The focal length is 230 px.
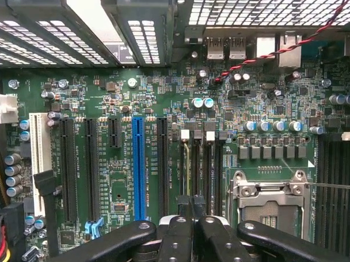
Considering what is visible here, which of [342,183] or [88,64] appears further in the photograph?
[342,183]

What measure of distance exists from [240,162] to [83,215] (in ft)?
0.49

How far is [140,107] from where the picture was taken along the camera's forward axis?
0.652ft

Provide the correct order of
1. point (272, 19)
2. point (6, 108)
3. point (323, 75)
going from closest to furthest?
point (272, 19), point (6, 108), point (323, 75)

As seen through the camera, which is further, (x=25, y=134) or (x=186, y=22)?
(x=25, y=134)

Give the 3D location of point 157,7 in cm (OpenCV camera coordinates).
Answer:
(-0.7, -4.9, 8.9)

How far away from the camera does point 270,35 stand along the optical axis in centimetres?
16.8

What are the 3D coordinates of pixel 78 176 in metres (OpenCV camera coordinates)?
(-0.086, 0.041, 0.201)

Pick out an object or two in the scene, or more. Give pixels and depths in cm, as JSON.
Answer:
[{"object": "motherboard", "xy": [109, 95], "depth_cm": 19.7}]

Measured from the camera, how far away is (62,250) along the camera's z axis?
0.20m

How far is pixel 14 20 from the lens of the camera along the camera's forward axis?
0.10 metres

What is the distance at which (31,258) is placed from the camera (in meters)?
0.20

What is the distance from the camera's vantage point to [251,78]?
7.85 inches

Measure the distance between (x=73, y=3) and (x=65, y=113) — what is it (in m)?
0.12

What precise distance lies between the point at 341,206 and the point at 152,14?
23.1cm

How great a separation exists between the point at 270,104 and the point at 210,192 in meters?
0.10

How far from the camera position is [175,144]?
0.20 metres

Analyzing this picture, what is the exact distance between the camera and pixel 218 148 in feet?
0.66
